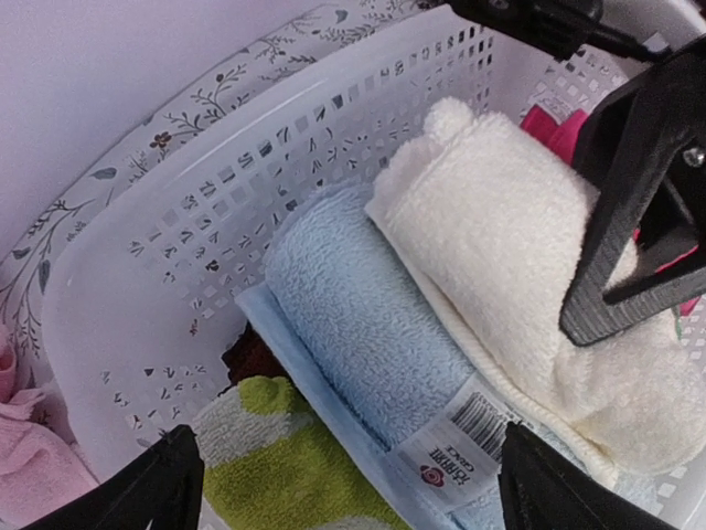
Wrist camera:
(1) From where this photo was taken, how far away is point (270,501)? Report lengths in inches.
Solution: That's 4.1in.
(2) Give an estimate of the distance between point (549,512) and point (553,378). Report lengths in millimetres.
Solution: ~41mm
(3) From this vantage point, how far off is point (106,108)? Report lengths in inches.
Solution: It's 9.7in away.
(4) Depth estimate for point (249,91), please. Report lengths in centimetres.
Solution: It's roughly 29.3cm from the lens.
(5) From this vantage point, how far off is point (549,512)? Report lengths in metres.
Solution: Approximately 0.063m.
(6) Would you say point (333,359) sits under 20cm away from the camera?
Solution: Yes.
